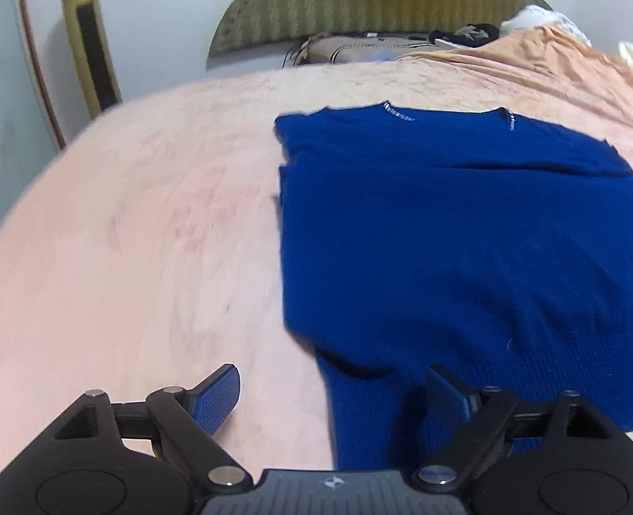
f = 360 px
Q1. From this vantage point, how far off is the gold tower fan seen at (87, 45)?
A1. About 34.7 in.

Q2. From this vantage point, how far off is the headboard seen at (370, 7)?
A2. About 51.7 in.

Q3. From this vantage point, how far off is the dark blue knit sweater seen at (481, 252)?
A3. About 9.1 in.

